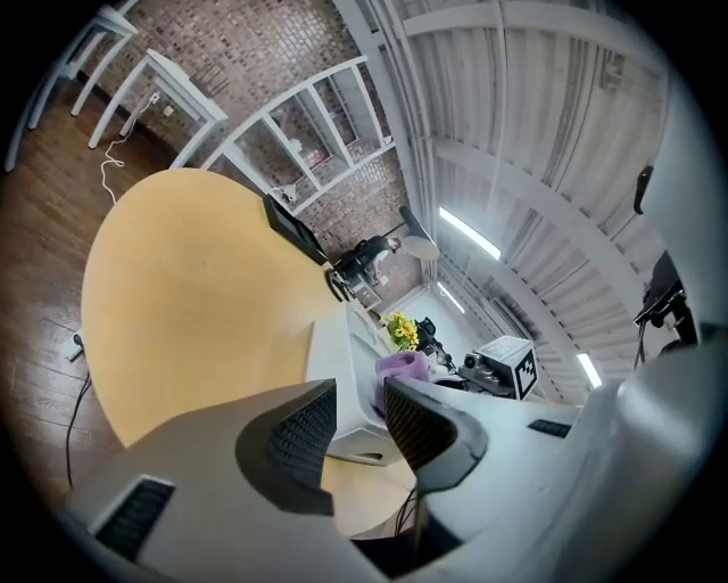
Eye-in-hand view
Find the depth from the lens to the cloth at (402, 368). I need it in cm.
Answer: Somewhere near 18.1 centimeters.
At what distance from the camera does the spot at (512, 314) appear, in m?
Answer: The depth is 2.958 meters.
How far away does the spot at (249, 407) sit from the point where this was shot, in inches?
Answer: It's roughly 2.4 inches from the lens.
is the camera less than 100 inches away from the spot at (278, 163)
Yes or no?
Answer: yes
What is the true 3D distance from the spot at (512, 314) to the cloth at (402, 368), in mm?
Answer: Straight line: 4193 millimeters.
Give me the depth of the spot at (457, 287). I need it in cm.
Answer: About 458.9 centimeters.
